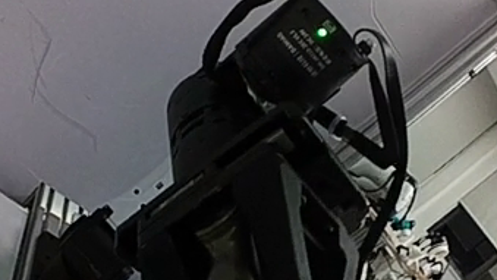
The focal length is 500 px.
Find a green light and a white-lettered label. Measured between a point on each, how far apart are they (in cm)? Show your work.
Green light: at (321, 31), depth ≈ 25.2 cm
White-lettered label: at (295, 42), depth ≈ 25.3 cm
Offset in the image plane ≈ 1.5 cm
Depth offset = 25.3 - 25.2 = 0.1 cm
Total distance = √(offset in the image plane² + depth offset²) = √(1.5² + 0.1²) = 1.5 cm
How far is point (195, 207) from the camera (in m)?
0.19
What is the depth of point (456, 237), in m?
5.40
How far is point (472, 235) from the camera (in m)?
5.28
